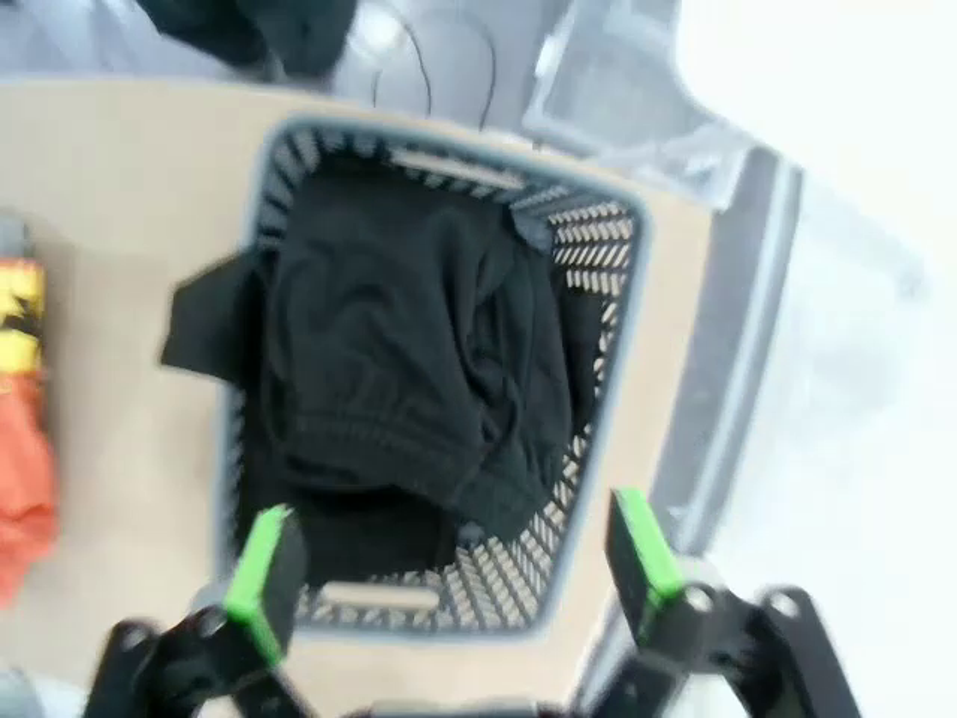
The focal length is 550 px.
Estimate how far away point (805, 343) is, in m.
1.42
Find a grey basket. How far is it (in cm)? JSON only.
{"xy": [500, 591], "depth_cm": 39.4}
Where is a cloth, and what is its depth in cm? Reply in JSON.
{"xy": [391, 343], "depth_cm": 24.0}
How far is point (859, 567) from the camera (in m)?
1.08
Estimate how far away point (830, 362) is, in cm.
131.0
